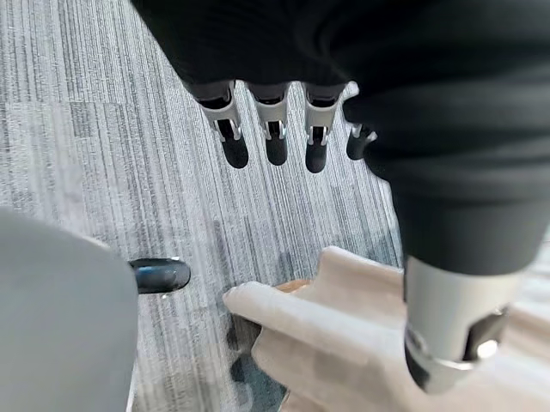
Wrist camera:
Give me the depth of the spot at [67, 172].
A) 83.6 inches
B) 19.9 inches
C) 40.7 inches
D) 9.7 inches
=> B
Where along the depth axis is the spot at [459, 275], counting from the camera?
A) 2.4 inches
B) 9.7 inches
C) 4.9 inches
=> A
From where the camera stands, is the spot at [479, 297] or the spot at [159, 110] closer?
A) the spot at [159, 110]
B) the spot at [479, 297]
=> B
